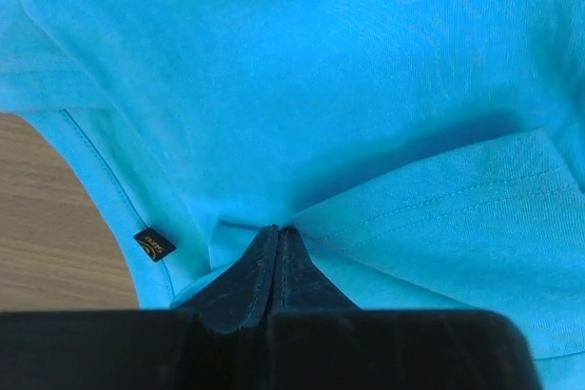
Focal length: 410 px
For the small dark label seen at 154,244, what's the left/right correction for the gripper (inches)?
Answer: left by 2
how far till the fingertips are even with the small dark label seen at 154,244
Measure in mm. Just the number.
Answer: 19
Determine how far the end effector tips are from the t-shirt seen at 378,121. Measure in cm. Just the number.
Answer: 5
